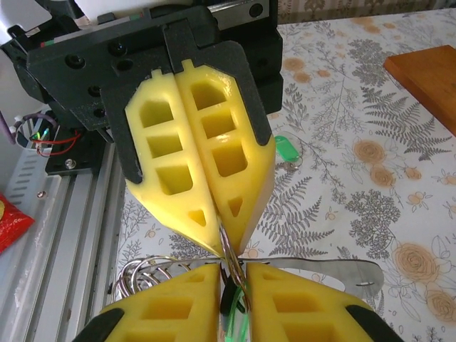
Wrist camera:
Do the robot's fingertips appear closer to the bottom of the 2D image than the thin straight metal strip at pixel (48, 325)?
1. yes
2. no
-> 2.
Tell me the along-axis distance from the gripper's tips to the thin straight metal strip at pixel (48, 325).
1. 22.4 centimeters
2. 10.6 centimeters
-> 2.
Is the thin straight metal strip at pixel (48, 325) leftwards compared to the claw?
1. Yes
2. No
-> 1.
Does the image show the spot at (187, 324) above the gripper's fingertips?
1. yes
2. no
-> 2.
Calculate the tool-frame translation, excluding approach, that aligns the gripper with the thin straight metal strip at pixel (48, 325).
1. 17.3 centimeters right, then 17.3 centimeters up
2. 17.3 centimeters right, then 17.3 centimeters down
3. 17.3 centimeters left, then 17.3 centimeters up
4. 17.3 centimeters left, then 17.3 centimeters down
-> 4.
